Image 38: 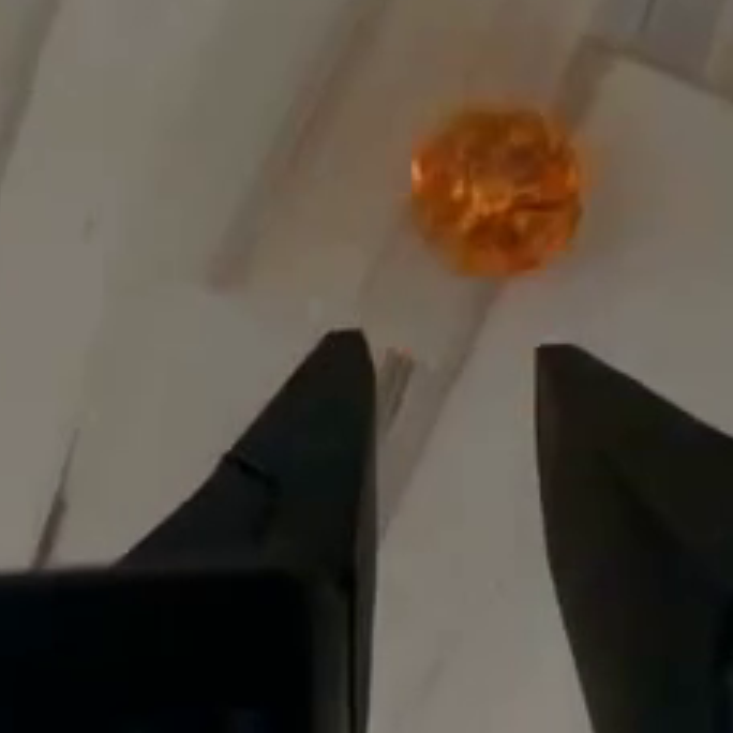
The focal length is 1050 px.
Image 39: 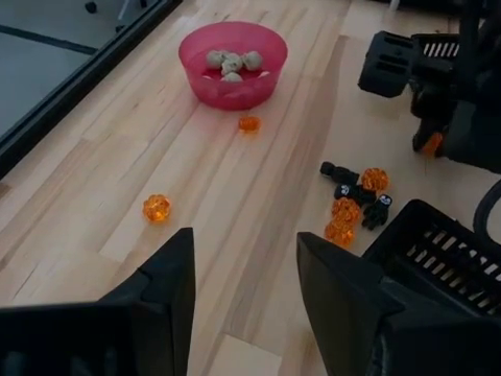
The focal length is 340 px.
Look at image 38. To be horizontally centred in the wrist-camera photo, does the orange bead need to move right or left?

left

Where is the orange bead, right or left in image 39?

left

